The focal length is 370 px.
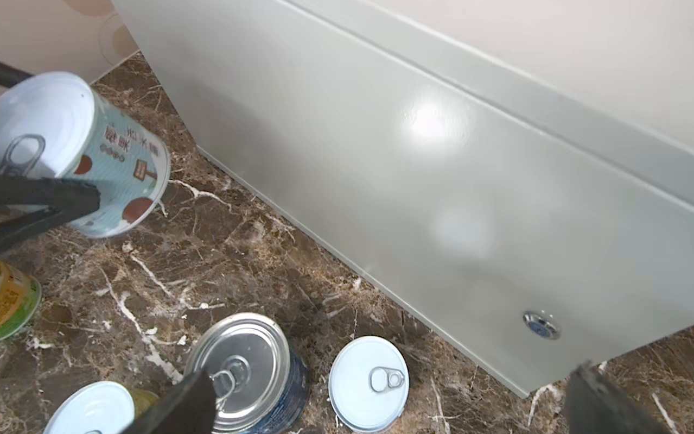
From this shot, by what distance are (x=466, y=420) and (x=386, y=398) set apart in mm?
104

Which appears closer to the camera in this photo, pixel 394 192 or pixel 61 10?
pixel 394 192

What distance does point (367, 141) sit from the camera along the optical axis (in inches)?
9.61

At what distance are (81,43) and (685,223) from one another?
0.887 meters

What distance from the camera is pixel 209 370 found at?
0.331 meters

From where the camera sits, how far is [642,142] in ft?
0.383

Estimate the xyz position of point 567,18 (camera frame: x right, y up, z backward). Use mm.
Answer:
(98, 82, -143)

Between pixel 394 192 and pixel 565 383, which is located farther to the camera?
pixel 565 383

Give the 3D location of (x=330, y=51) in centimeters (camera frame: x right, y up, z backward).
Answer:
(-0.8, 8.8, -20.2)

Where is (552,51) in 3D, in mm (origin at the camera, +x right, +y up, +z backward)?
(84, 63, -134)

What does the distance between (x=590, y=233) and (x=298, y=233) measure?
1.268 feet

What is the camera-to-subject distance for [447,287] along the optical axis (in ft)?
1.059

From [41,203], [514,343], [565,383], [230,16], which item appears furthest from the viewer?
[565,383]

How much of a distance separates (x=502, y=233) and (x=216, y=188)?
0.442 meters

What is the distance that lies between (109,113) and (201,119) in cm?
24.9

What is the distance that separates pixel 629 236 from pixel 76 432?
17.71 inches

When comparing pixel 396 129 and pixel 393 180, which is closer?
pixel 396 129

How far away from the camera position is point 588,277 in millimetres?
187

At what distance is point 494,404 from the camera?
1.279ft

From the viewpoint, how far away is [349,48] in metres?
0.189

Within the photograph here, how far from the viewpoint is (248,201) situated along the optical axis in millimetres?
537

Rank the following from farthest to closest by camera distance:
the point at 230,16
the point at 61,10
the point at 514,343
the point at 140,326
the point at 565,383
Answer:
the point at 61,10
the point at 140,326
the point at 565,383
the point at 514,343
the point at 230,16

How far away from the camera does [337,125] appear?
0.255 meters
